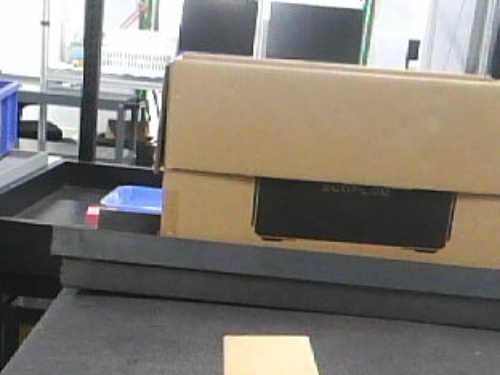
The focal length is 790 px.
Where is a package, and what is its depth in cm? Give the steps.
Position in the image: (404, 165)
Edges: (349, 252), (367, 69)
Span in the image = √((367 − 349)² + (252 − 69)²) = 184 px
Physical span ≈ 22.2 cm
Distance from the camera = focal length × physical span / span in the image = 790 × 22.2 / 184 = 95.3 cm
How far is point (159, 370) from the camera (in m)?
0.77
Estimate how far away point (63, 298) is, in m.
0.94
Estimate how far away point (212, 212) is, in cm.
98.1
